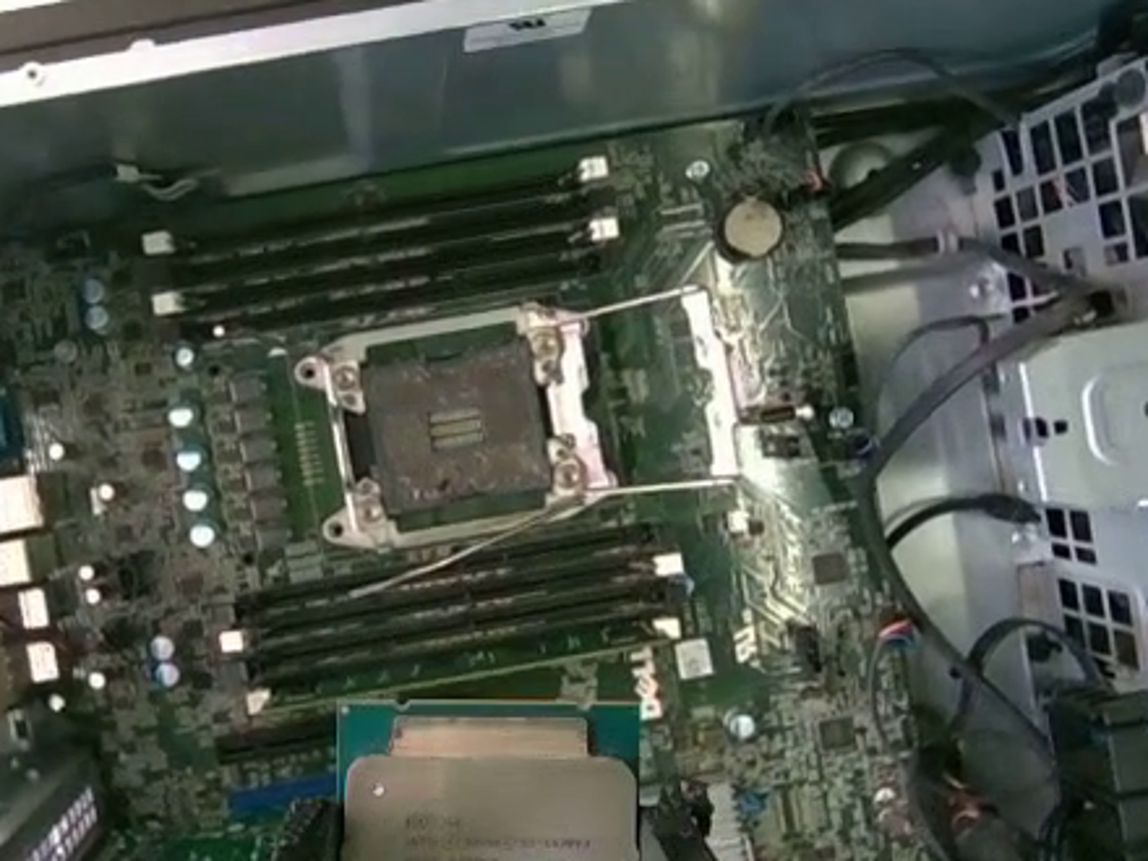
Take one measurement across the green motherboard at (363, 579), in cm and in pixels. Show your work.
Actual size ≈ 28.2 cm
Endpoints: (52, 611), (852, 531)
Size in pixels = sqrt((852 - 52)^2 + (611 - 531)^2) = 804 px
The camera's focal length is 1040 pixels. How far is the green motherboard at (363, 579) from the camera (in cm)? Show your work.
Distance from the camera = focal length * actual size / size in pixels = 1040 * 28.2 / 804 = 36.5 cm
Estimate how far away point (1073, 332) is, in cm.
28.7
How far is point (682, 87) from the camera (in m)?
0.324
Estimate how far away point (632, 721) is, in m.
0.160
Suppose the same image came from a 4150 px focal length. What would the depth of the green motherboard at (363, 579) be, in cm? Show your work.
Distance from the camera = focal length * actual size / size in pixels = 4150 * 28.2 / 804 = 145.6 cm
